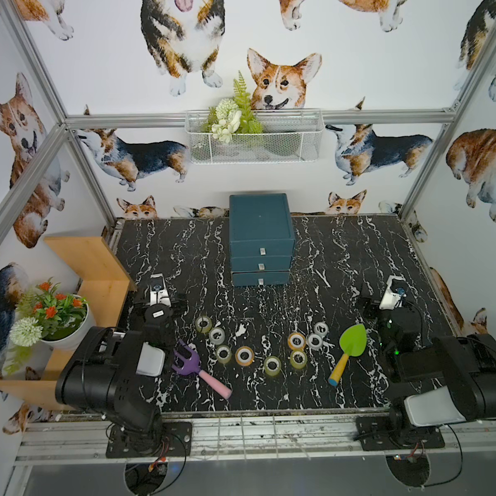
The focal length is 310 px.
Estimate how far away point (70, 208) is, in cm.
94.5
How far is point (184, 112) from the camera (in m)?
0.902
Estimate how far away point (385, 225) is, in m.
1.222
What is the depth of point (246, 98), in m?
0.781
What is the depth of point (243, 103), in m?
0.794
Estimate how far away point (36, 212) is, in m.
0.816
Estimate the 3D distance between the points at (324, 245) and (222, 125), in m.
0.585
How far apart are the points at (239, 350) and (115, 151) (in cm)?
76.2
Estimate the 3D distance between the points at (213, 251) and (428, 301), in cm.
73.8
